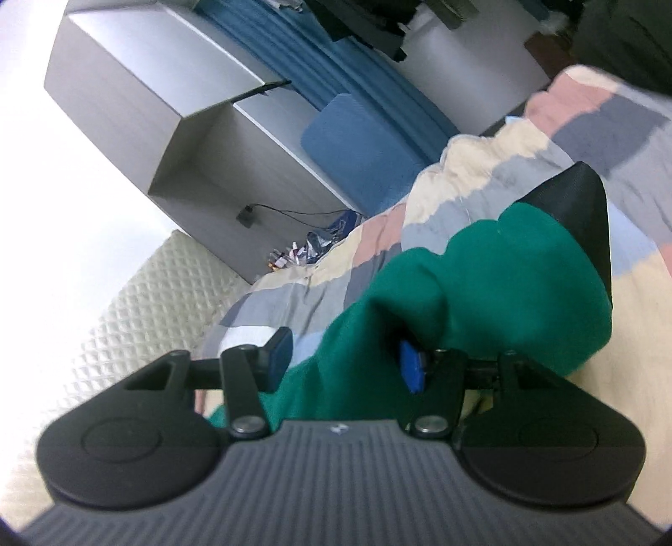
<question>Determine whether the checked bedspread @ <483, 181> is positioned at a distance of less than 1.1 m from the camera.</question>
<answer>Yes</answer>
<question>Determine whether the blue cushion @ <357, 143> is positioned at a distance of less than 0.6 m from the camera.</question>
<answer>No</answer>
<question>Determine whether point <311, 50> is positioned at a distance of less than 4 m from the camera.</question>
<answer>Yes</answer>
<question>Determine whether point <488, 13> is positioned at a distance of less than 1 m from the camera.</question>
<answer>No</answer>
